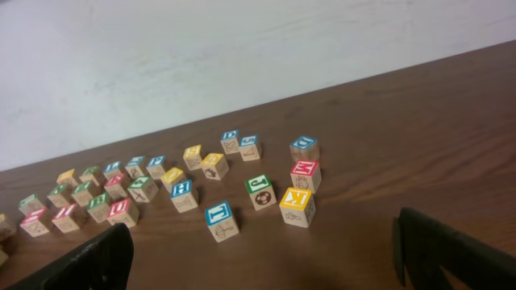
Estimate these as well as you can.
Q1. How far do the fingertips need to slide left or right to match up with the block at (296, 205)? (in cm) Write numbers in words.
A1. Four centimetres right

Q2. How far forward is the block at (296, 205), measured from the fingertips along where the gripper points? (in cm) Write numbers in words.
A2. Sixteen centimetres

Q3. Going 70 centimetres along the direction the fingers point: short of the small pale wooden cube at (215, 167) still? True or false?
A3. False

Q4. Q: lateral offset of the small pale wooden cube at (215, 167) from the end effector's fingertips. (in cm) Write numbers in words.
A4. Six centimetres left

